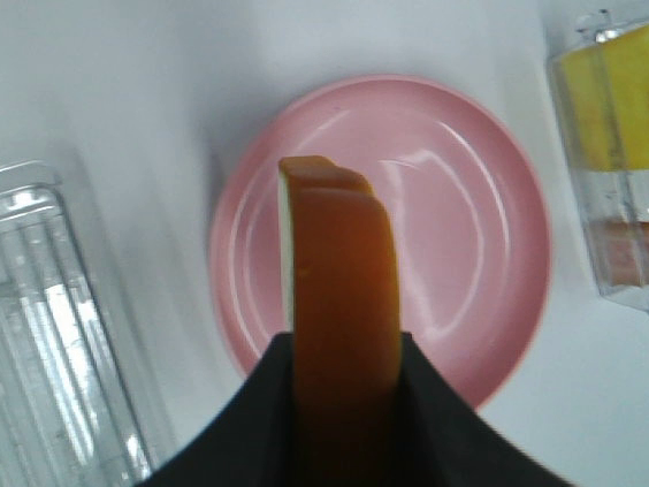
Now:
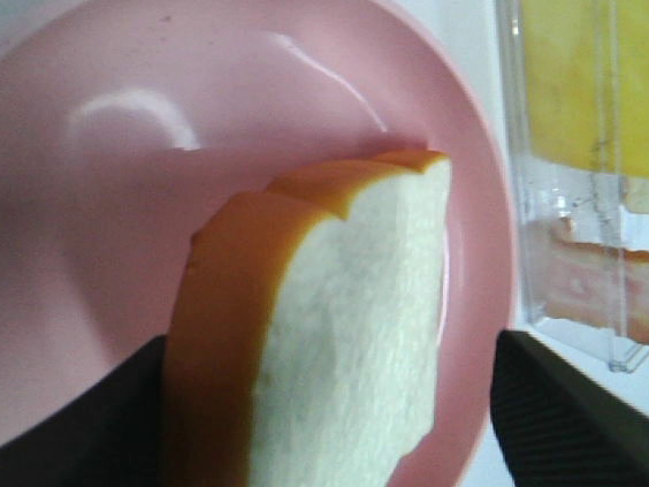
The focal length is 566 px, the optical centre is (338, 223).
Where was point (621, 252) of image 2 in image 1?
[639, 224]
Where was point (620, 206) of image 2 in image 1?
[634, 192]
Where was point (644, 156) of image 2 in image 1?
[637, 154]
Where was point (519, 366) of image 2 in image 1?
on the gripper
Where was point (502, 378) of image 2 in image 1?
on the gripper
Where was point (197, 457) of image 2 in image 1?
moved
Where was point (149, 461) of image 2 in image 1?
on the gripper
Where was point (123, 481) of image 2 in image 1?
on the gripper
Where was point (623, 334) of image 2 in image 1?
out of view
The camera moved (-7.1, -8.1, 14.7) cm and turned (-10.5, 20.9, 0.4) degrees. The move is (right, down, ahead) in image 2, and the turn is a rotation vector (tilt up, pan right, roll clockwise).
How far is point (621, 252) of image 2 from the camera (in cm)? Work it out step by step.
Same point in image 1: (639, 224)
Lens distortion: small
Without the rotation = (639, 224) rotated by (10.5, -20.9, -0.4) degrees = (410, 123)
Shift in x = 410 - 621 = -211 px
Pixels from centre = 410 - 338 = 72 px
Depth = (focal length × move right - pixels from centre × move ahead) / shift = (566 × (-7.1) - 72 × 14.7) / (-211) = (-4018.6 - 1058.4) / (-211) = -5077 / (-211) = 24.1 cm
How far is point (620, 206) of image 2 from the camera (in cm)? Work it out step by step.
Same point in image 1: (634, 192)
Lens distortion: small
Without the rotation = (634, 192) rotated by (10.5, -20.9, -0.4) degrees = (408, 93)
Shift in x = 408 - 620 = -212 px
Pixels from centre = 408 - 338 = 70 px
Depth = (focal length × move right - pixels from centre × move ahead) / shift = (566 × (-7.1) - 70 × 14.7) / (-212) = (-4018.6 - 1029) / (-212) = -5047.6 / (-212) = 23.8 cm
